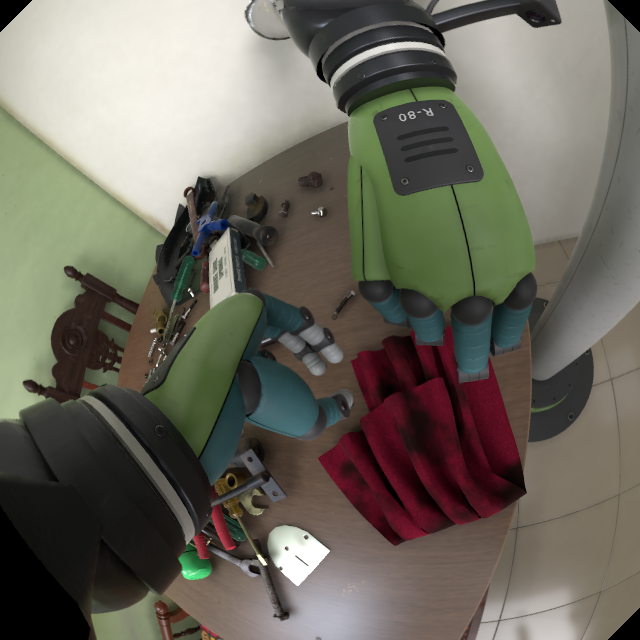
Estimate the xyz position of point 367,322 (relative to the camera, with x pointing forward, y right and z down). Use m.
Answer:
(0.272, 0.050, 0.003)

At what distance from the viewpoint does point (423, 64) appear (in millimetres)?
57

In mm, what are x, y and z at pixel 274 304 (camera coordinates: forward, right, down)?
(149, -26, -9)

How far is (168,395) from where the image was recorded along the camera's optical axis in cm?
7.1

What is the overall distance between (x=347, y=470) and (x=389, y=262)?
0.203 meters

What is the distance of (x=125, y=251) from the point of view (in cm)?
73.6

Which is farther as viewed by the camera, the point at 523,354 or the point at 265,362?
the point at 523,354

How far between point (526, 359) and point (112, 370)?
91.6 centimetres

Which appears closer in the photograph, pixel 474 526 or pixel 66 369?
pixel 474 526

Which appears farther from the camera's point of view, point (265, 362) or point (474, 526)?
point (474, 526)

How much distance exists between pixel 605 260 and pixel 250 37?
0.776 metres

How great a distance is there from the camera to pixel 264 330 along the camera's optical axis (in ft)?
0.405

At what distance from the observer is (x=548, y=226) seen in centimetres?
74.3

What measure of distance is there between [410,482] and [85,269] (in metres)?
0.978

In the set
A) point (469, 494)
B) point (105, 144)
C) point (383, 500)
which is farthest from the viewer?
point (105, 144)

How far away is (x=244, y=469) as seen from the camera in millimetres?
267

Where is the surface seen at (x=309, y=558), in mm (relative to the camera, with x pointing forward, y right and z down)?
(184, -11, 241)

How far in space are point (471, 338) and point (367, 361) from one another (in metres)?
0.150

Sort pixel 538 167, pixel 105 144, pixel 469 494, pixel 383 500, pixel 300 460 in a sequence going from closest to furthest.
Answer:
1. pixel 469 494
2. pixel 383 500
3. pixel 300 460
4. pixel 105 144
5. pixel 538 167

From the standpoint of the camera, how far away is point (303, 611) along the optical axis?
0.152 meters

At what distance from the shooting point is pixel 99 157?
52.0 centimetres

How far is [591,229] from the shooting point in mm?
190

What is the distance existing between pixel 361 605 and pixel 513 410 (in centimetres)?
23.6
